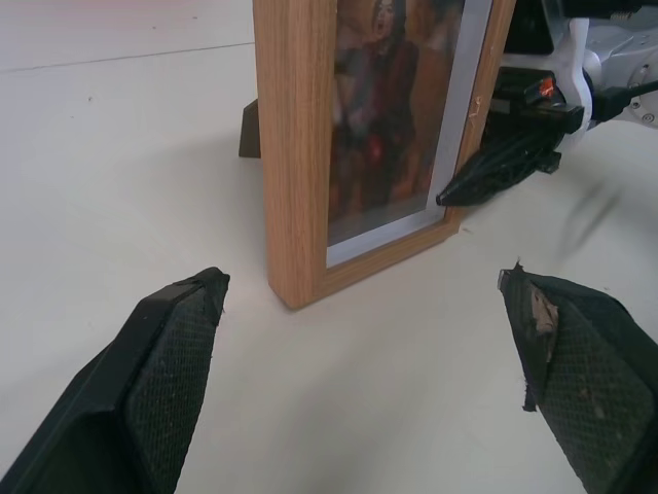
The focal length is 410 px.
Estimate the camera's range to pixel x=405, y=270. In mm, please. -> 210 millimetres
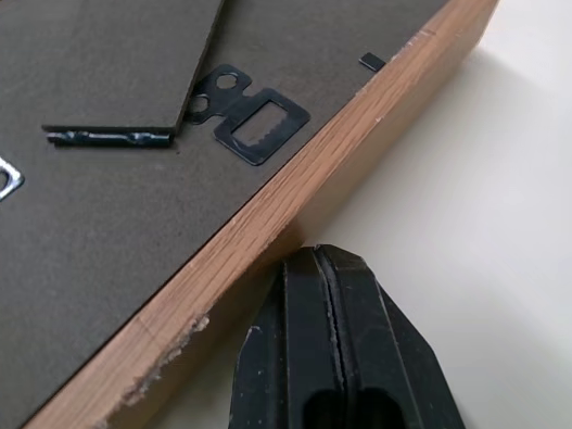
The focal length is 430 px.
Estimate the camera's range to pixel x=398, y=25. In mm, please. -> 115 millimetres
